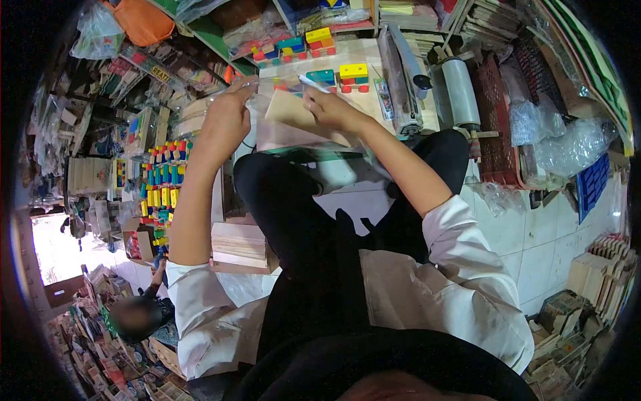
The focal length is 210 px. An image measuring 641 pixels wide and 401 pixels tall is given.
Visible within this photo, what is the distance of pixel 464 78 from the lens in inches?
22.50

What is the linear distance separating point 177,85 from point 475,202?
141.1 cm

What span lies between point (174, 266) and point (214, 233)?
0.73 metres

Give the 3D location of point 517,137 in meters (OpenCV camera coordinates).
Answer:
(0.668, -0.231, 0.468)

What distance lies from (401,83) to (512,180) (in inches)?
22.09

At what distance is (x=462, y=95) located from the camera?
1.920ft

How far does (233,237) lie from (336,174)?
0.56m

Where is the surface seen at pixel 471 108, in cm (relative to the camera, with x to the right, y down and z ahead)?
(54.0, -35.9, 57.9)

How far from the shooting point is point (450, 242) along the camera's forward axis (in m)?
0.24

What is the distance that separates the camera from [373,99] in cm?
57.6

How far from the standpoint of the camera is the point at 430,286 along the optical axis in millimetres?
194

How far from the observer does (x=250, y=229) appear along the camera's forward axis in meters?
0.86

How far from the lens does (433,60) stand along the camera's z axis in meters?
0.65

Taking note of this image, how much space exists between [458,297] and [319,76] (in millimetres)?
610

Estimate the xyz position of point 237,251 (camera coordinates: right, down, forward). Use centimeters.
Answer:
(-41.7, 22.0, 84.1)

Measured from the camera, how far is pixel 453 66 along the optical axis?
1.903 ft

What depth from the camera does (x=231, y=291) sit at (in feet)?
2.89

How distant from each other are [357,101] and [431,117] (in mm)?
241
